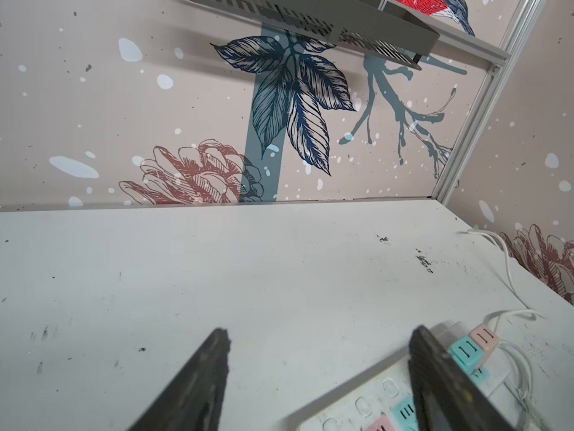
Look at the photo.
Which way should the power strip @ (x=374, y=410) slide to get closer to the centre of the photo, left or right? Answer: Left
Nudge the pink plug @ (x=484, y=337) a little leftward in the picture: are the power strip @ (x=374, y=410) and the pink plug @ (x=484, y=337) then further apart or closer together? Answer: Closer together
